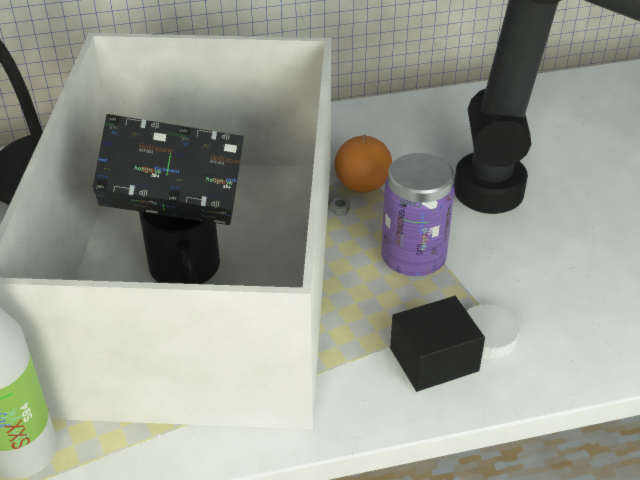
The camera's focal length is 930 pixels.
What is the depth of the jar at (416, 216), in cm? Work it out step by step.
Real size ≈ 12.6 cm
Opposite edges: (411, 275), (423, 153)
Size in pixels = √((423 - 411)² + (275 - 153)²) = 123 px
Depth = focal length · real size / size in pixels = 930 · 12.6 / 123 = 95.3 cm
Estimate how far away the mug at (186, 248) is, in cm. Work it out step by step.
Real size ≈ 7.3 cm
Opposite edges: (145, 248), (218, 248)
Size in pixels = 218 - 145 = 73 px
Depth = focal length · real size / size in pixels = 930 · 7.3 / 73 = 93.0 cm
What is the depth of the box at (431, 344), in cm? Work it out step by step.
Real size ≈ 8.5 cm
Opposite edges: (395, 356), (479, 329)
Size in pixels = √((479 - 395)² + (356 - 329)²) = 88 px
Depth = focal length · real size / size in pixels = 930 · 8.5 / 88 = 89.8 cm
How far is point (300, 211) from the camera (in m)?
1.038
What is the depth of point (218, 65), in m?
1.012
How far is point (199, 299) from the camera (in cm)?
72.0
